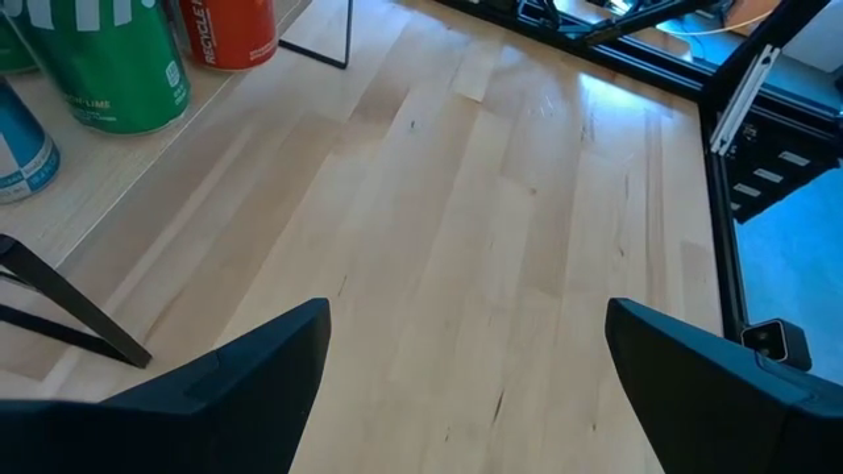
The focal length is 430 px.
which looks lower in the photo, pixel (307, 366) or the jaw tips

pixel (307, 366)

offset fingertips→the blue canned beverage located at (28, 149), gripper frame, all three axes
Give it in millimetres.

left 208 millimeters; up 27 millimeters; forward 115 millimeters

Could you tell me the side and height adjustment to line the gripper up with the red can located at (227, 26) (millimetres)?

left 133 millimeters; up 91 millimeters

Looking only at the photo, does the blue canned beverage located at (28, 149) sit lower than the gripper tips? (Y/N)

N

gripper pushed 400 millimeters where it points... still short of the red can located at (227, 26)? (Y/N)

N

